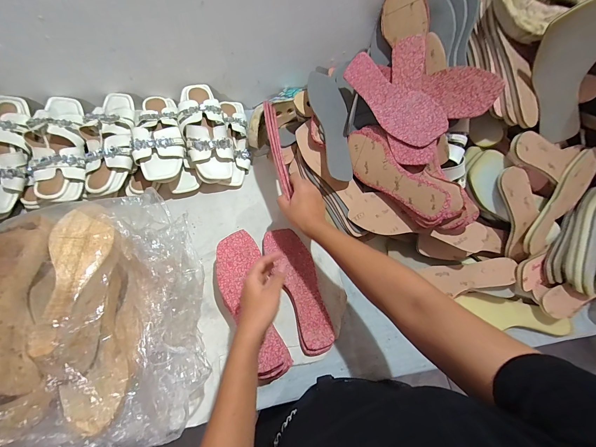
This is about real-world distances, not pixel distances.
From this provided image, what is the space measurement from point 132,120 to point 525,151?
79.1cm

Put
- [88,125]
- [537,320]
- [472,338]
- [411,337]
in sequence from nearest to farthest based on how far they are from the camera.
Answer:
[472,338]
[411,337]
[537,320]
[88,125]

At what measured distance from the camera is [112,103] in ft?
2.11

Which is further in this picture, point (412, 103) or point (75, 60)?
point (75, 60)

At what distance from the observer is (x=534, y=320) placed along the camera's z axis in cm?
56.0

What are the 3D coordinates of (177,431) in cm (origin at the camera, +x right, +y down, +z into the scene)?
(-15.3, 26.4, 35.6)

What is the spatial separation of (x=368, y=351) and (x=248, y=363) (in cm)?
27.4

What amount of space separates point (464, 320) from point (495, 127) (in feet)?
1.33

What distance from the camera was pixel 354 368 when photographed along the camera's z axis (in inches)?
20.36

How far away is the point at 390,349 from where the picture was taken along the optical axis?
1.747ft

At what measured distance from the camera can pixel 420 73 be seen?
51.6cm

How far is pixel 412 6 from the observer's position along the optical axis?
0.53m

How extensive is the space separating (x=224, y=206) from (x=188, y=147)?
151 millimetres

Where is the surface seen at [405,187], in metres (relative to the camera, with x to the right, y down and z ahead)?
(0.198, -0.066, 0.518)

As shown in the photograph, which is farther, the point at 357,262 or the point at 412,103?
the point at 412,103

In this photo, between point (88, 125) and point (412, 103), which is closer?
point (412, 103)

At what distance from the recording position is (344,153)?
58.7 centimetres

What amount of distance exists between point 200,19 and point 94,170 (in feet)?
1.23

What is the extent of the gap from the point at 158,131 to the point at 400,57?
1.682 feet

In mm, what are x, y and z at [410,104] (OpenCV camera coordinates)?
(208, -221, 518)

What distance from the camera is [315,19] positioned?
0.59 m

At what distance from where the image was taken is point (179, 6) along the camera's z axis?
0.53 m

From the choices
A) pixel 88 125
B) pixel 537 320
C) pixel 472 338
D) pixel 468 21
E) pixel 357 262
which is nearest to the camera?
pixel 472 338
